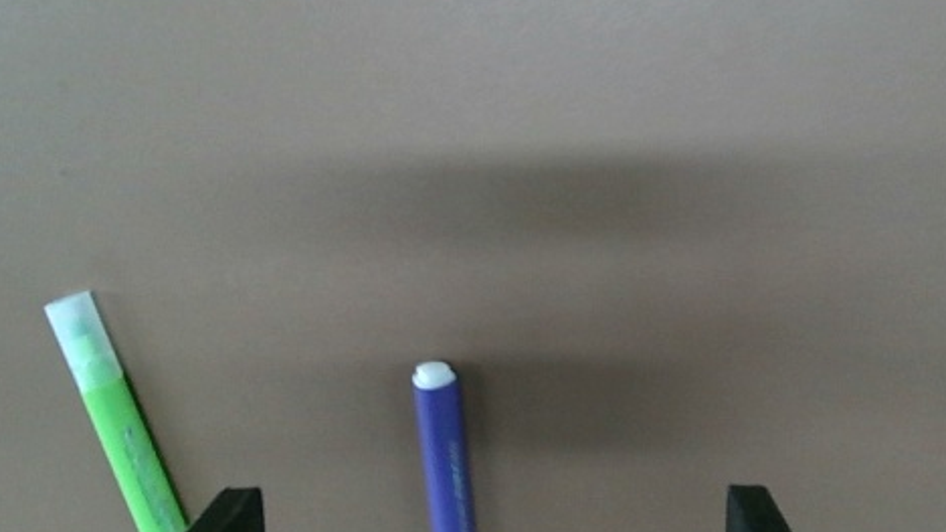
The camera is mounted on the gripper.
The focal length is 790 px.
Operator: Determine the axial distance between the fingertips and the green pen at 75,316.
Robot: Roughly 130 mm ahead of the tips.
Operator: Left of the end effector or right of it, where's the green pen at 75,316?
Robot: Left, as far as I can tell.
